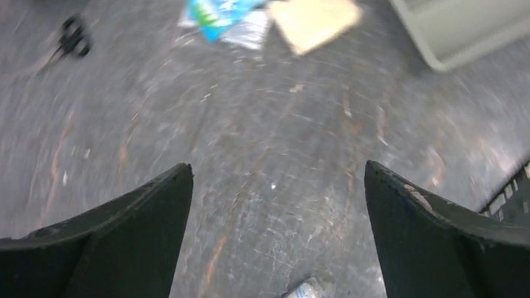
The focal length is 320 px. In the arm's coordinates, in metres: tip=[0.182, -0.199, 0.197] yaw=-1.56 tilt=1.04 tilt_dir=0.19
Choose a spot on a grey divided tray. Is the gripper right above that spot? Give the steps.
Grey divided tray: at (463, 18)
Where the gripper would land: (332, 169)
Gap right in the image ≈ 0.131 m
Gap up in the image ≈ 0.144 m
Image right, in the arm's axes = (cos(yaw), sin(yaw)) = (cos(-1.56), sin(-1.56)) = (0.011, -1.000)
Image up, in the arm's axes = (-sin(yaw), cos(yaw)) = (1.000, 0.011)
Move = gap right * image right + gap up * image up = 0.131 * (0.011, -1.000) + 0.144 * (1.000, 0.011) = (0.145, -0.129) m
New position = tip + move = (0.182, -0.199) + (0.145, -0.129) = (0.327, -0.328) m
Distance to move = sqrt(0.145^2 + (-0.129)^2) = 0.194 m
Lined up (within 0.02 m)? 0.194 >= 0.02, so no
